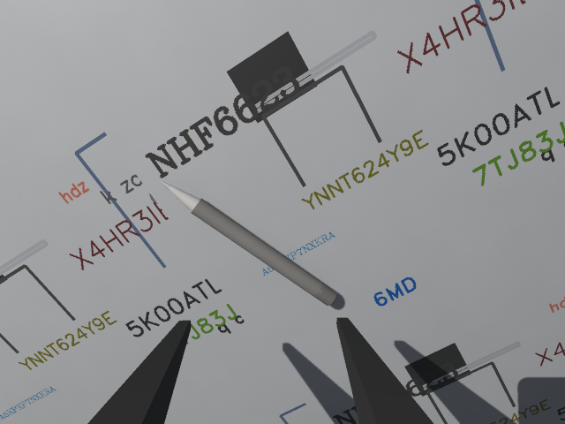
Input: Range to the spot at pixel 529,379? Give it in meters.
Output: 0.267
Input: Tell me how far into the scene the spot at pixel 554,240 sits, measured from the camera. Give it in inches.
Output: 9.2
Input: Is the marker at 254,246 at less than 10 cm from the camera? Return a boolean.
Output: False
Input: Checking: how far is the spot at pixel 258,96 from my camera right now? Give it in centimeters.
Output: 20.3
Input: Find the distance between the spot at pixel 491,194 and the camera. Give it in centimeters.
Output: 22.3
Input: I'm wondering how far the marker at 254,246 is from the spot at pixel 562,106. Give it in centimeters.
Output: 19.9
